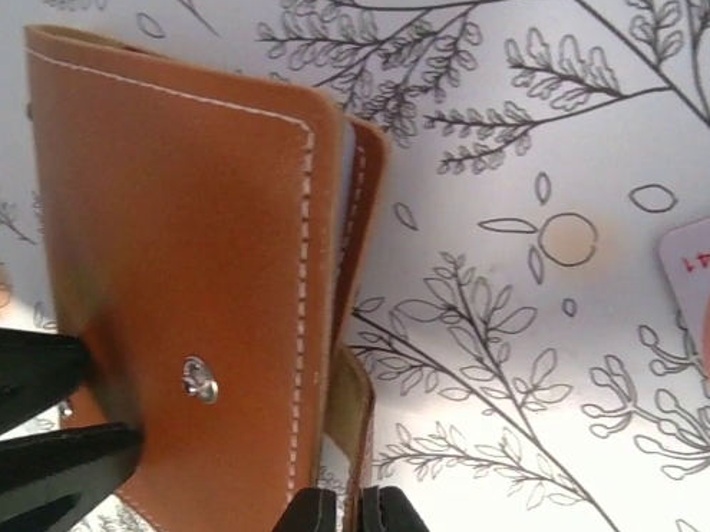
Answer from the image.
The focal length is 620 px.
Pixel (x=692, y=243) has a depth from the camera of 0.093 meters.
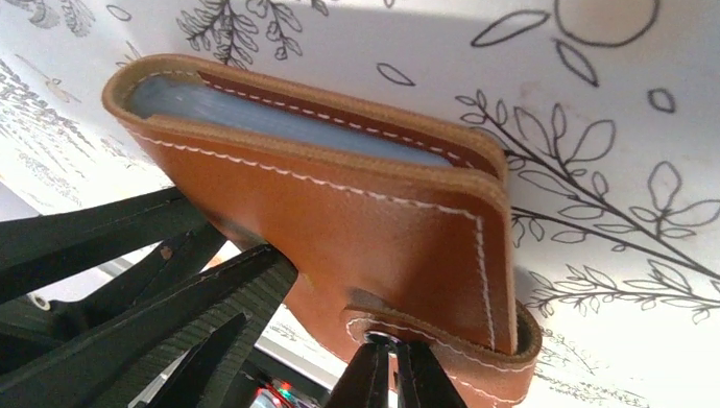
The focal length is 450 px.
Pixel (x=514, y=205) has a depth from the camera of 0.067 meters.
